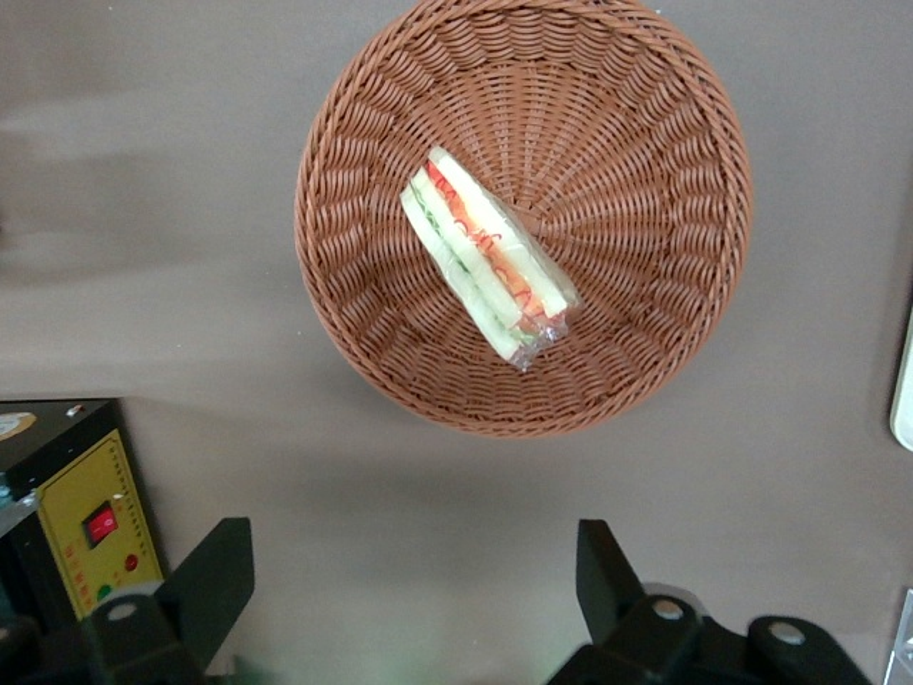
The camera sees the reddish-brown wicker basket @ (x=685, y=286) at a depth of 382 mm.
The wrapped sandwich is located 191 mm from the end effector's fingertips.
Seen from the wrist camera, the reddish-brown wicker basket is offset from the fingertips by 169 mm right.
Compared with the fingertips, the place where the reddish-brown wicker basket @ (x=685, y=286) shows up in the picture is higher.
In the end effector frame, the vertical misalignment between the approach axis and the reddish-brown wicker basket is 59 mm up.
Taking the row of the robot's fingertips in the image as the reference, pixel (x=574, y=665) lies below it.
